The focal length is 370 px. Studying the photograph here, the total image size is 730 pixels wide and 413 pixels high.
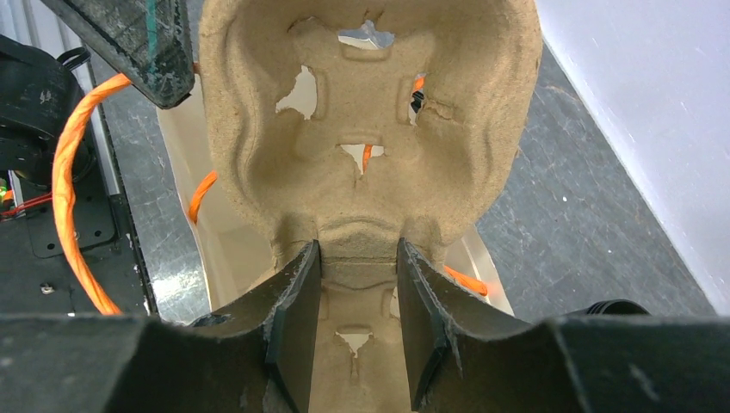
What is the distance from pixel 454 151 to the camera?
137 mm

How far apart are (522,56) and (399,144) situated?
56 mm

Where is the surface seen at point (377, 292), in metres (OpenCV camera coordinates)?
(0.006, 0.036, 0.156)

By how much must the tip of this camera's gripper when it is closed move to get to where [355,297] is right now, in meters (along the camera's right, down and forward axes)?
(-0.002, 0.021, 0.006)

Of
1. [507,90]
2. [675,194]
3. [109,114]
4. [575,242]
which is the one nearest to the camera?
[507,90]

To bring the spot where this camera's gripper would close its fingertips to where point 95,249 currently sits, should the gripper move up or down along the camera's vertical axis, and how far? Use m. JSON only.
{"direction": "down", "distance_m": 0.025}

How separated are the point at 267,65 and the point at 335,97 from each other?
0.098 ft

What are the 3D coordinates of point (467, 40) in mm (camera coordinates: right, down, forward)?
(35, -56, 123)

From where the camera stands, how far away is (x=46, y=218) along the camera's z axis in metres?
0.366

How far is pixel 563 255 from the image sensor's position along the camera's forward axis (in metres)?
0.519

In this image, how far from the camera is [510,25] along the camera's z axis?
4.38 inches

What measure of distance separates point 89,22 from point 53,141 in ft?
0.862

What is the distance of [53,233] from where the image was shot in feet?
1.192

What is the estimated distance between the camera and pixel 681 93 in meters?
0.537

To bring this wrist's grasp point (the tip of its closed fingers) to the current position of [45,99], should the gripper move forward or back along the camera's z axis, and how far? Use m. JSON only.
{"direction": "forward", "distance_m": 0.140}

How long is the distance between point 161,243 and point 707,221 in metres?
0.747

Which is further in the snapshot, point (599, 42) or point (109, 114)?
point (599, 42)

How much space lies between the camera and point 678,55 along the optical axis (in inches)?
20.77

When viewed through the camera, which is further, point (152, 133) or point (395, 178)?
point (152, 133)

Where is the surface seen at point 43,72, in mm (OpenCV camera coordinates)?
(-254, -107, 293)

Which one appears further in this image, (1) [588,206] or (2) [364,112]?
(1) [588,206]

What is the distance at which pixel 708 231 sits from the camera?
21.81 inches

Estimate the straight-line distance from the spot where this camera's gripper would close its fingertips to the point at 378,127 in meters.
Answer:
0.050

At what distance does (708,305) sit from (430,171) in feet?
2.160

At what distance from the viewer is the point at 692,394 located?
3.0 cm

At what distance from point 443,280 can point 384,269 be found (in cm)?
5.2

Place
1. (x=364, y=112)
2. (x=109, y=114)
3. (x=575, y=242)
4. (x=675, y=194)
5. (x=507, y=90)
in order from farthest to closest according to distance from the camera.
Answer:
(x=675, y=194)
(x=575, y=242)
(x=109, y=114)
(x=364, y=112)
(x=507, y=90)
